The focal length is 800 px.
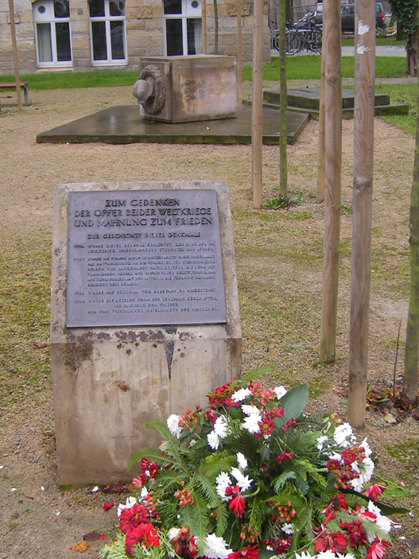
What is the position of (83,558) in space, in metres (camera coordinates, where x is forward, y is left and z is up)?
(2.93, 0.47, -1.03)

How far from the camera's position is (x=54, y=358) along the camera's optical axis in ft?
10.5

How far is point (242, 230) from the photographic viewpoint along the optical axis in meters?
6.99

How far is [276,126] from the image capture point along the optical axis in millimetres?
10900

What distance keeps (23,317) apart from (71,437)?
81.1 inches

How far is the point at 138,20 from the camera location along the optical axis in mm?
22374

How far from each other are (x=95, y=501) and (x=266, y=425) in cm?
94

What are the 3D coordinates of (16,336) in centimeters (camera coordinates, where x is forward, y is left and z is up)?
(492, 120, -35)

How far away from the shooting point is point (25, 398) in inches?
164

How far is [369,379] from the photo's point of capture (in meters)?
4.20

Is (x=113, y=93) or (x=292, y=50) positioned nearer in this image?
(x=113, y=93)

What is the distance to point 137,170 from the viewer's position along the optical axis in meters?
9.20

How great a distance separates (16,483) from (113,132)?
8.20m

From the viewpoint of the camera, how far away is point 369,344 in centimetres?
472

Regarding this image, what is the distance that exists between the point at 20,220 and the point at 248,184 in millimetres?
2482

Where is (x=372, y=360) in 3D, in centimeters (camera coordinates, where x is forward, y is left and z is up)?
(444, -90, -45)

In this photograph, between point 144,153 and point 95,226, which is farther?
point 144,153

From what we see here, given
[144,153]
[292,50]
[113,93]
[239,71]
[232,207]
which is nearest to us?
[232,207]

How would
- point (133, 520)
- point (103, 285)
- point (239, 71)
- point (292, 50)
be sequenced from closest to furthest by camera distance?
point (133, 520), point (103, 285), point (239, 71), point (292, 50)

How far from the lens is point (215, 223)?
351 centimetres

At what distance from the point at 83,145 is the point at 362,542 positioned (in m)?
8.89

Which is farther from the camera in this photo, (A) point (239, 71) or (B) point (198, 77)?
(A) point (239, 71)

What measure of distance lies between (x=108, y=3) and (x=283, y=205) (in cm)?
1675
